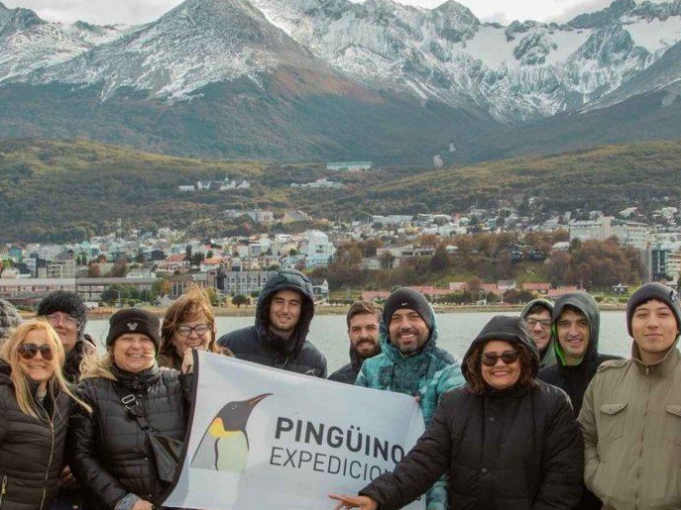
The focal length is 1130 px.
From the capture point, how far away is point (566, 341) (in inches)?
260

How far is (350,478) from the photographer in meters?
6.44

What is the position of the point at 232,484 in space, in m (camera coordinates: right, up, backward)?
(-0.61, -1.30, -6.27)

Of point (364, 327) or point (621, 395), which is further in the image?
point (364, 327)

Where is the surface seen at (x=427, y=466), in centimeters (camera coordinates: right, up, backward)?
(46, -112, -587)

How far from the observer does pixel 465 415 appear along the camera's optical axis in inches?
231

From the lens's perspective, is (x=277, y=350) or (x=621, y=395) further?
(x=277, y=350)

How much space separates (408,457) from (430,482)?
0.58 feet

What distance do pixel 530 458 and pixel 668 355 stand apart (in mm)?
871

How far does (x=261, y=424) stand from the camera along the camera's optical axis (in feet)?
21.1

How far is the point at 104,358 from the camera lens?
20.2 feet

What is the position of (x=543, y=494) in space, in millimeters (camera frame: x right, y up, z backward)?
(1039, -1227, -5702)

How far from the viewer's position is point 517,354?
574 centimetres

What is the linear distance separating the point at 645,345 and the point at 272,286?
2.54 m

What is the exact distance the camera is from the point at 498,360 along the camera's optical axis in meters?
5.72

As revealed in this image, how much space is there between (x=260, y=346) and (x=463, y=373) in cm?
165

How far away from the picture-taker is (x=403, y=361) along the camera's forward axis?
21.9ft

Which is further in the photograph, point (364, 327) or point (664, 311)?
point (364, 327)

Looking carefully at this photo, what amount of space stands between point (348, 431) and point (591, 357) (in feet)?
4.91

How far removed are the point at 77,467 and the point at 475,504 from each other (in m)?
2.09

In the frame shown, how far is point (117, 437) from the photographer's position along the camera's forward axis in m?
5.94
